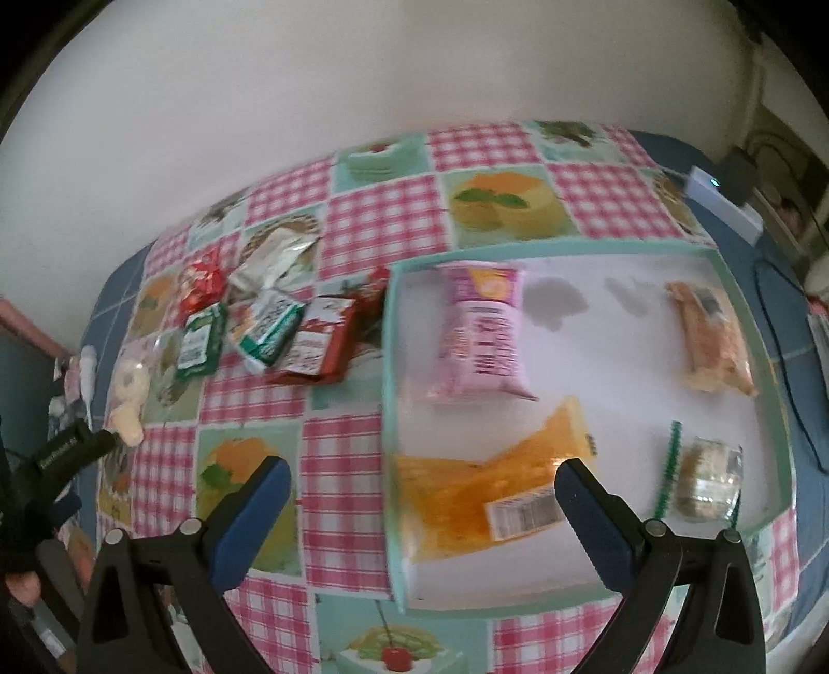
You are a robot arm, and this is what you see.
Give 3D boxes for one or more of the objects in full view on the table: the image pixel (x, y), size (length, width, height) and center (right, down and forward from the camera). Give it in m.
red brown snack package: [320, 351]; [0.075, 0.048, 0.024]; [-0.065, 0.008, 0.226] m

